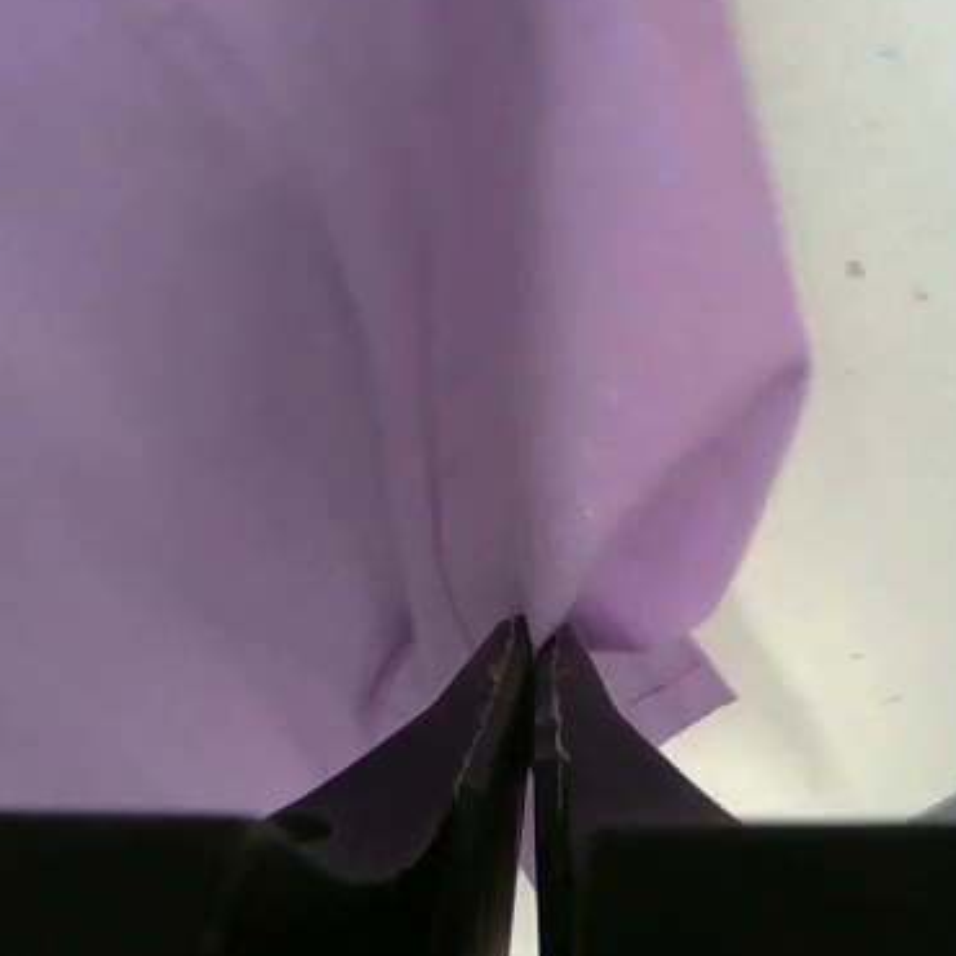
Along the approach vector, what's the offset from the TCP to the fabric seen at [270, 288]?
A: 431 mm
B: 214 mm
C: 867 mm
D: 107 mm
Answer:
D: 107 mm
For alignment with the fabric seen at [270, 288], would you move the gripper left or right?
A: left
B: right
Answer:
A: left
